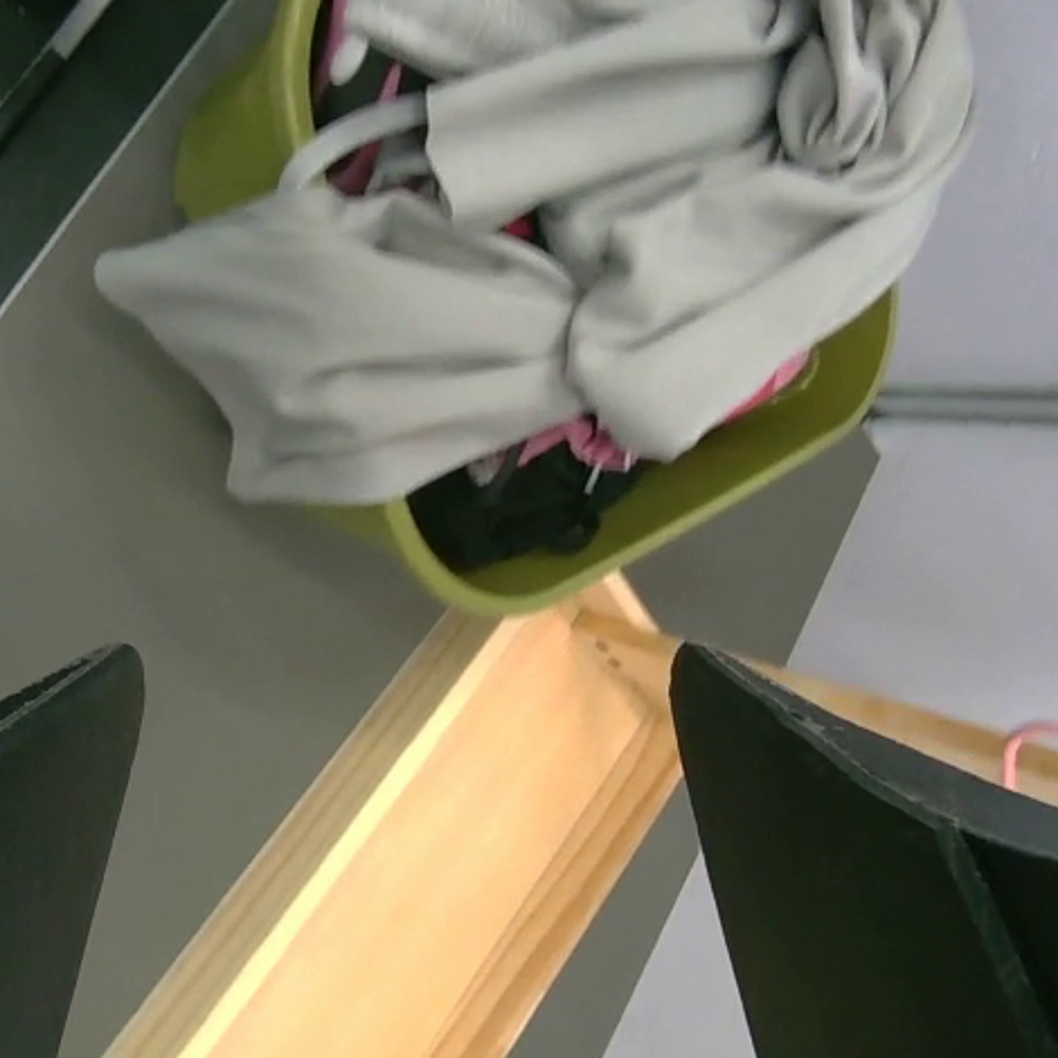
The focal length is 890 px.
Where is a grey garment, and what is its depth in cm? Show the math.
Location: (734, 163)
Edge pixels: (234, 441), (966, 45)
Size in the image = sqrt((966 - 234)**2 + (441 - 45)**2) = 832 px
Actual size ~ 31.6 cm
Distance = focal length * actual size / size in the image = 890 * 31.6 / 832 = 33.8 cm
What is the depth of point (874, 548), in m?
0.838
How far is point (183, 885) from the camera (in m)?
0.491
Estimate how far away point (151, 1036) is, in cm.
46.9
